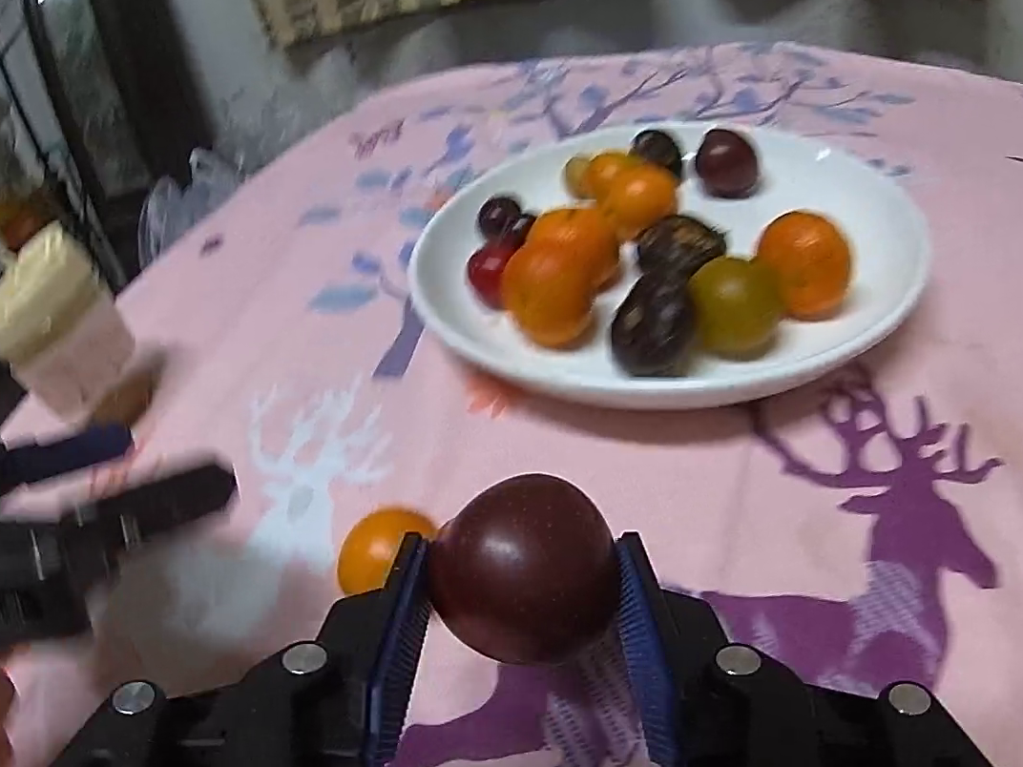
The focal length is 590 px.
(1) Were this image turned on its side counterclockwise, would the dark fruit @ x=522, y=567 be shown below or above the orange fruit @ x=803, y=248?
Solution: Below.
(2) If the orange fruit @ x=803, y=248 were nudged slightly to the left in the image, would the gap between it and the dark fruit @ x=522, y=567 in the photo shrink?
Solution: Yes.
